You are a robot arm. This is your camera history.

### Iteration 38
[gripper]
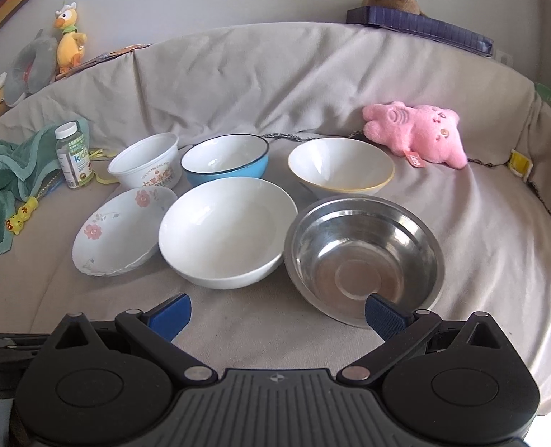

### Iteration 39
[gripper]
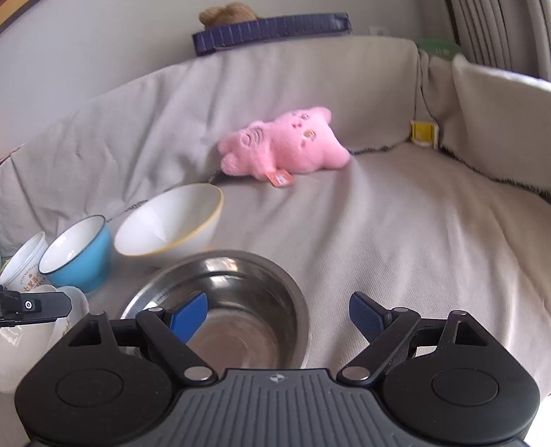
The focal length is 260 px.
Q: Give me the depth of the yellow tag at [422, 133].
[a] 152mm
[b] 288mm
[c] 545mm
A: c
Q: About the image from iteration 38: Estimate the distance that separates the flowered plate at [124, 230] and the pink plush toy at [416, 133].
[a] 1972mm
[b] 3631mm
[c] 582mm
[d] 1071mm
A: c
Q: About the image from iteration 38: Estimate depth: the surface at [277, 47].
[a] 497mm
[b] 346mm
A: a
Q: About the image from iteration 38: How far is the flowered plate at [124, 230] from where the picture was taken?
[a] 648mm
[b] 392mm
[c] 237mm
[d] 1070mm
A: b
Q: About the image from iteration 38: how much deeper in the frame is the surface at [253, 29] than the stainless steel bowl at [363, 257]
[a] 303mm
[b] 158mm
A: b
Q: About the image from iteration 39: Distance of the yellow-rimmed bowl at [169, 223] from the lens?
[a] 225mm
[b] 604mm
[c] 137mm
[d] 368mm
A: d
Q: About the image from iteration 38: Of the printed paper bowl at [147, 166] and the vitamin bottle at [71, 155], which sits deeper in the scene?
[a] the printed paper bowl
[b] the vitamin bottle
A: b
